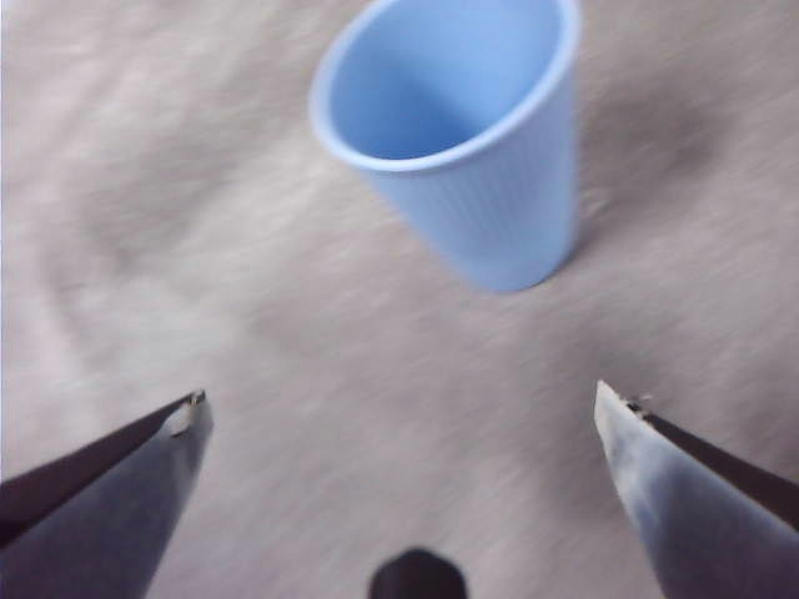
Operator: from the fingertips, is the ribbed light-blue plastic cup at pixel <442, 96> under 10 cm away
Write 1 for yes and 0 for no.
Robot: 0
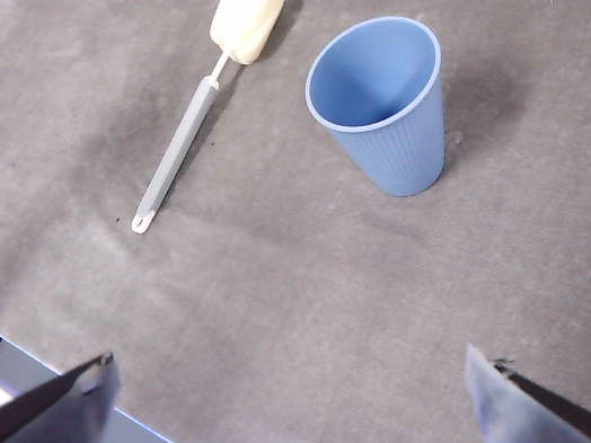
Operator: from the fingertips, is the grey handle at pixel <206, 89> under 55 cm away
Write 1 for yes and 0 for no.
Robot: 1
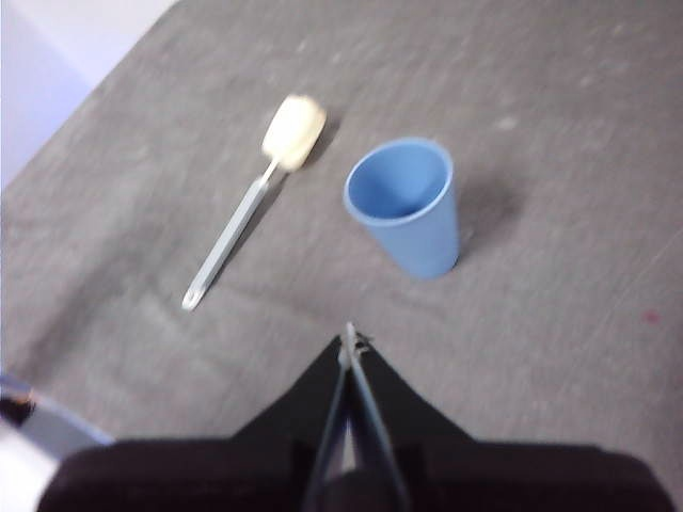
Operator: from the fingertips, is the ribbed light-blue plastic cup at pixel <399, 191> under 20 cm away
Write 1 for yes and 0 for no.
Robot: 0
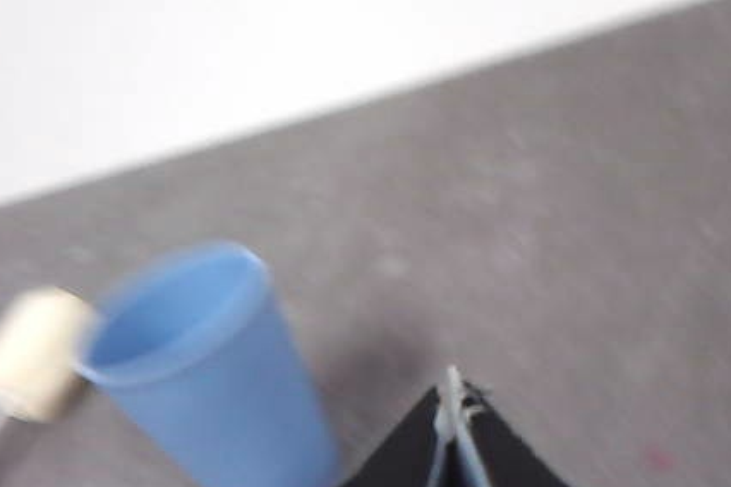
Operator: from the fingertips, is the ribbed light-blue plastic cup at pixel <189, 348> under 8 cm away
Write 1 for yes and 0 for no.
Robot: 0
